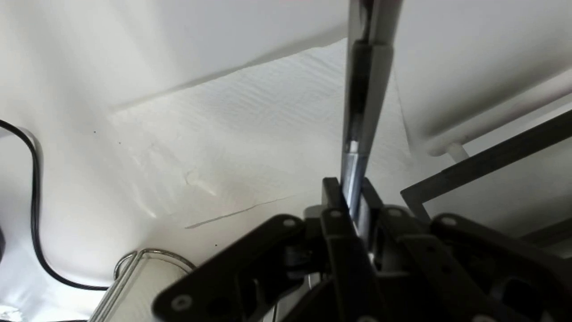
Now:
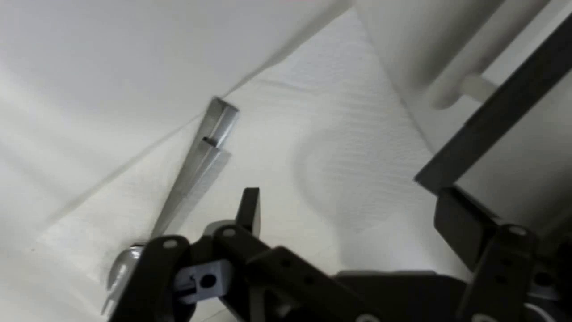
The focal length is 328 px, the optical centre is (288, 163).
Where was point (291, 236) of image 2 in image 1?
[300, 202]
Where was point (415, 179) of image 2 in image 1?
[400, 192]
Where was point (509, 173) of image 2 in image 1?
[456, 212]
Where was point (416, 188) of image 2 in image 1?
[395, 200]
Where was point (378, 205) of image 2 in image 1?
hidden
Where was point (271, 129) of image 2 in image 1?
[319, 128]
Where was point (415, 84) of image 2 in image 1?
[421, 134]
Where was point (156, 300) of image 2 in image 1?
on the gripper
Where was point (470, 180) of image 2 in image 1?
[431, 207]
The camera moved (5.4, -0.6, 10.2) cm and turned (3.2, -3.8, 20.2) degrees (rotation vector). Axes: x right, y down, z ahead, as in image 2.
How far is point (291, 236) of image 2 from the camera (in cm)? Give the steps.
In image 1: (300, 202)
Lens distortion: small
Corrected for the turn = (300, 202) rotated by (-3.2, 3.8, -20.2) degrees = (338, 210)
Shift in x = 338 - 291 = 47 px
Pixels from centre = 338 - 288 = 50 px
Depth = (focal length * move right - pixels from centre * move ahead) / shift = (328 * 5.4 - 50 * 10.2) / 47 = (1771.2 - 510) / 47 = 1261.2 / 47 = 26.8 cm
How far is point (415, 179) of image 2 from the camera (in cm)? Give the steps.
In image 1: (400, 192)
Lens distortion: small
Corrected for the turn = (400, 192) rotated by (-3.2, 3.8, -20.2) degrees = (431, 166)
Shift in x = 431 - 415 = 16 px
Pixels from centre = 431 - 288 = 143 px
Depth = (focal length * move right - pixels from centre * move ahead) / shift = (328 * 5.4 - 143 * 10.2) / 16 = (1771.2 - 1458.6) / 16 = 312.6 / 16 = 19.5 cm
